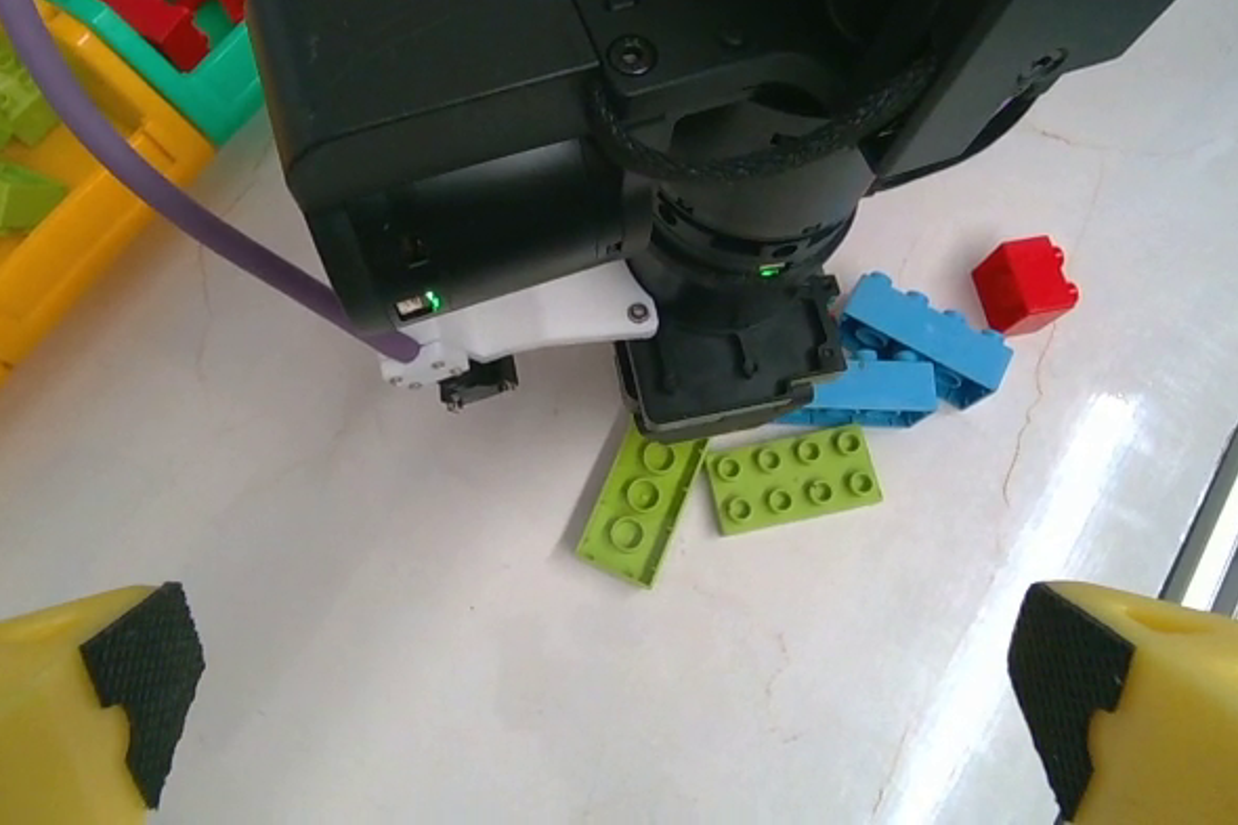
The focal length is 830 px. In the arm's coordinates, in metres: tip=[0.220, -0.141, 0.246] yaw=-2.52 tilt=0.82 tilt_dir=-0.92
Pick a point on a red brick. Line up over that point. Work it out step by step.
Red brick: at (1022, 280)
Going straight down, the gripper lands at: (619, 636)
Gap right in the picture: about 0.162 m
Gap up in the picture: about 0.129 m
Picture right, in the arm's axes = (cos(yaw), sin(yaw)) = (cos(-2.52), sin(-2.52)) = (-0.813, -0.582)
Picture up, in the arm's axes = (-sin(yaw), cos(yaw)) = (0.582, -0.813)
Move = gap right * picture right + gap up * picture up = 0.162 * (-0.813, -0.582) + 0.129 * (0.582, -0.813) = (-0.057, -0.199) m
New position = tip + move = (0.220, -0.141) + (-0.057, -0.199) = (0.163, -0.340) m
Length of the move = sqrt((-0.057)^2 + (-0.199)^2) = 0.207 m
Already lined up (within 0.02 m)? 0.207 >= 0.02, so no
